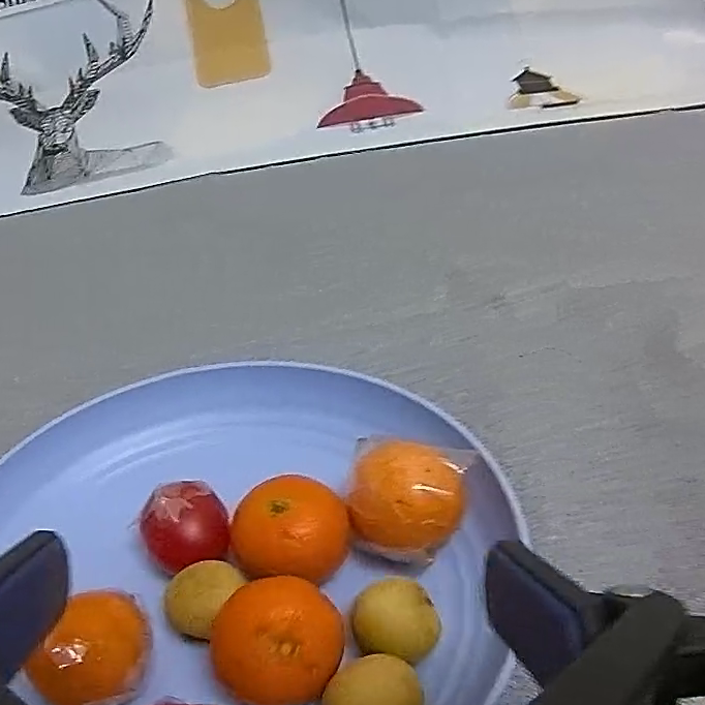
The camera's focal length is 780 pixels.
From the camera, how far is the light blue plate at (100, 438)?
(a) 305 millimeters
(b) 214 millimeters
a
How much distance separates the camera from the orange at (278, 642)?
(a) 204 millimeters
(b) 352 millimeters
a
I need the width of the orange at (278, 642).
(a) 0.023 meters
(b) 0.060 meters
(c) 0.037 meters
c
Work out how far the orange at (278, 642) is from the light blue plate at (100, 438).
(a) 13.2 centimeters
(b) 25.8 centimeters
a
